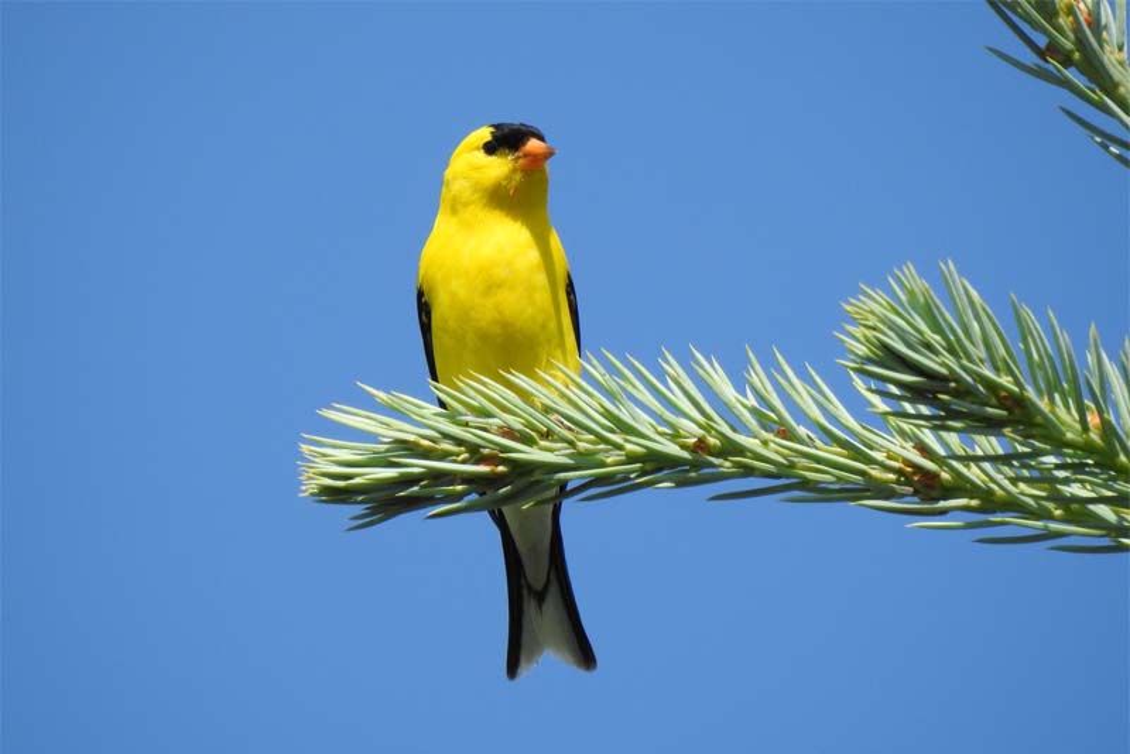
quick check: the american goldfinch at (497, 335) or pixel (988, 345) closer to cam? That's pixel (988, 345).
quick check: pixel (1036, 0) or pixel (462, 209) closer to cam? That's pixel (1036, 0).
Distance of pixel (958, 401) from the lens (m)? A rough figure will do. 0.21 metres, roughly.
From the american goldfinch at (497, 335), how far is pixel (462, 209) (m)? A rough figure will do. My estimate is 0.04 metres.
